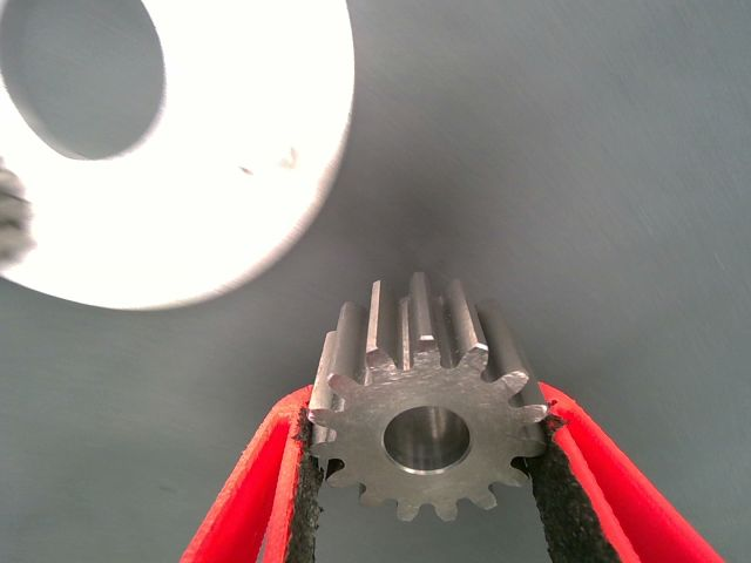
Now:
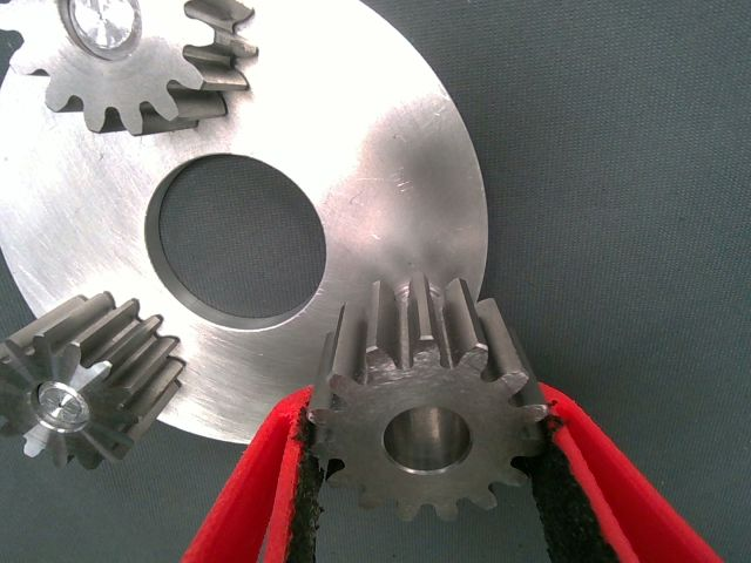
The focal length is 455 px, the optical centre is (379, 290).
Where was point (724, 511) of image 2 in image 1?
[617, 393]
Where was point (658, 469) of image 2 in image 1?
[549, 344]
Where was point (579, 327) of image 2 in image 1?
[451, 173]
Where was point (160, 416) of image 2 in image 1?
[5, 271]
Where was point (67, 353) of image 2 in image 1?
out of view
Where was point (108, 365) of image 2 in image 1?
out of view
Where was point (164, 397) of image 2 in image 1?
out of view
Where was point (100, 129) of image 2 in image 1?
out of view
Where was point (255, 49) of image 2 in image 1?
out of view
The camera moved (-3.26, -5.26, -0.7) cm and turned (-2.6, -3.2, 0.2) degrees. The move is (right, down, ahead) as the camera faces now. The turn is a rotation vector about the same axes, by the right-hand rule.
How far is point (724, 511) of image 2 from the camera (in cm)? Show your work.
Same point in image 1: (617, 393)
Lens distortion: small
Without the rotation = (617, 393) rotated by (2.6, 3.2, -0.2) degrees = (648, 373)
Shift in y = 373 - 511 = -138 px
Pixels from centre = 373 - 290 = 83 px
Depth = (focal length · move down - pixels from centre · move ahead) / shift = (455 · (-5.26) - 83 · (-0.7)) / (-138) = (-2393.3 - (-58.1)) / (-138) = -2335.2 / (-138) = 16.9 cm
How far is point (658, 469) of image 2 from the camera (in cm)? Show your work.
Same point in image 1: (549, 344)
Lens distortion: small
Without the rotation = (549, 344) rotated by (2.6, 3.2, -0.2) degrees = (578, 323)
Shift in y = 323 - 469 = -146 px
Pixels from centre = 323 - 290 = 33 px
Depth = (focal length · move down - pixels from centre · move ahead) / shift = (455 · (-5.26) - 33 · (-0.7)) / (-146) = (-2393.3 - (-23.1)) / (-146) = -2370.2 / (-146) = 16.2 cm
